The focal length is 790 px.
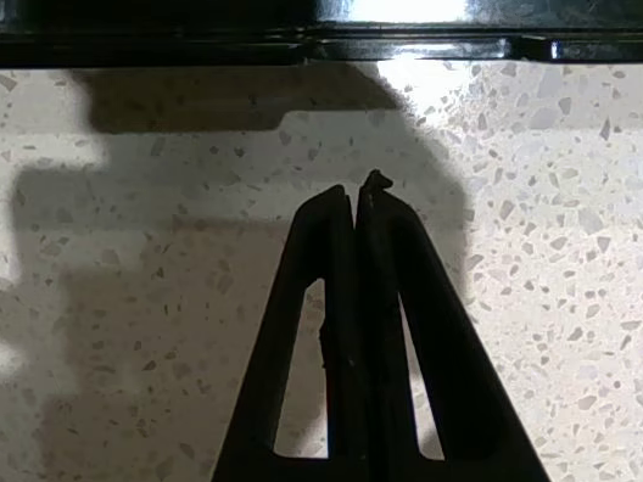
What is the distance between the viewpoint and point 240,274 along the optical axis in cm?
21.5

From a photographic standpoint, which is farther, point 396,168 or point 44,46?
point 396,168

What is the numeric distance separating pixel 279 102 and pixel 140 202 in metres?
0.046

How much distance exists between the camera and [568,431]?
228 millimetres

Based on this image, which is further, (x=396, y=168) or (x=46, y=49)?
(x=396, y=168)

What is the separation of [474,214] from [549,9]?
55 millimetres

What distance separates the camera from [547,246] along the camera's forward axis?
0.216 meters

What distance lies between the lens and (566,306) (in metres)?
0.220

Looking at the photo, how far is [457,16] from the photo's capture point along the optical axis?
19.4 cm

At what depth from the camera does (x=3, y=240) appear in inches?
8.26

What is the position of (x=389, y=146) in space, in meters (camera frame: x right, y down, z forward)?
(0.017, -0.025, 0.208)

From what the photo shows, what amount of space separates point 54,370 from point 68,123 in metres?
0.070

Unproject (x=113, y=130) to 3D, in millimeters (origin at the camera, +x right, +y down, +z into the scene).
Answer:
(-55, -29, 204)

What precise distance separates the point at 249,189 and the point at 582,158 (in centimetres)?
8.9

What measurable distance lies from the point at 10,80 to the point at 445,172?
0.380ft

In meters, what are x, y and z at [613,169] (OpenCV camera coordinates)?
(0.077, -0.019, 0.212)

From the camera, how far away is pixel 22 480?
0.226 meters

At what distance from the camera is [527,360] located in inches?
8.78

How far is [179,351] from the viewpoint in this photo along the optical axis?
21.9 cm
